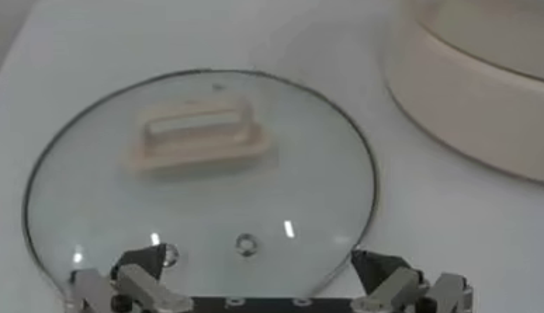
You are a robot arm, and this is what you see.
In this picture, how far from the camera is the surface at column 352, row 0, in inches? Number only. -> 23.5
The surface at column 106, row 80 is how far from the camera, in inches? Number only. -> 18.3
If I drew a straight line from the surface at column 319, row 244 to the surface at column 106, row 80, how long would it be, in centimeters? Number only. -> 28.8
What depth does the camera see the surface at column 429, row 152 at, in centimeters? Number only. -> 39.0
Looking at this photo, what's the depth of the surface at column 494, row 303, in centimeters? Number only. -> 29.0
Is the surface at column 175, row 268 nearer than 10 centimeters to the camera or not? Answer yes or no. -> no
